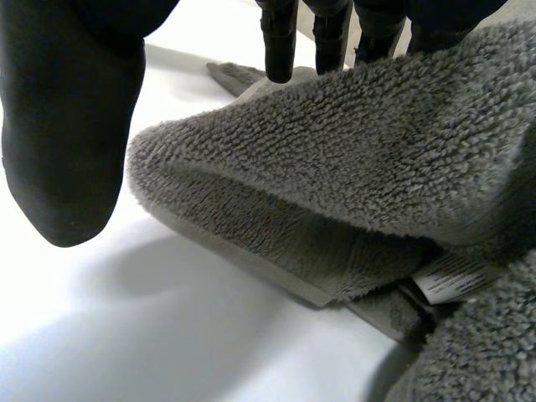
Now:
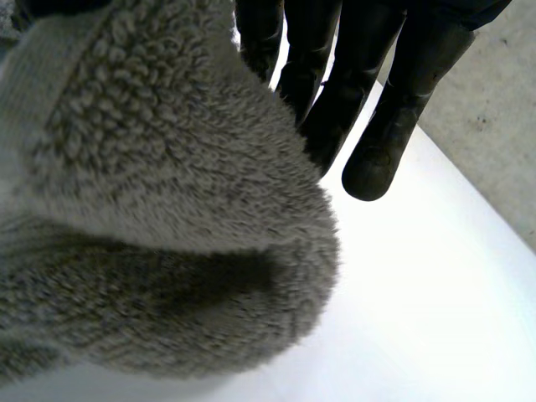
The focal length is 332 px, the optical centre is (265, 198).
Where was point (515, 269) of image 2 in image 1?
out of view
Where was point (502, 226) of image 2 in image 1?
out of view
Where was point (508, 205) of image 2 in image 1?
out of view
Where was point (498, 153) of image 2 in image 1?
out of view
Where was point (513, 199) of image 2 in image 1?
out of view
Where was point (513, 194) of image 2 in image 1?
out of view
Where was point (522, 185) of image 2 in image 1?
out of view
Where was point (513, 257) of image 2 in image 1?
out of view
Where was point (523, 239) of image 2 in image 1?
out of view
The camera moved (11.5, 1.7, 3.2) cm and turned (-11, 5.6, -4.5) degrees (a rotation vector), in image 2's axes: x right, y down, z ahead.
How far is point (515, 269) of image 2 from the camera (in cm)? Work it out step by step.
Match in image 1: out of view, so can't triangulate
Depth by eye ≈ 44.3 cm
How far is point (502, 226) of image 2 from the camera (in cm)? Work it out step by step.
Match in image 1: out of view, so can't triangulate
Depth by eye ≈ 52.1 cm
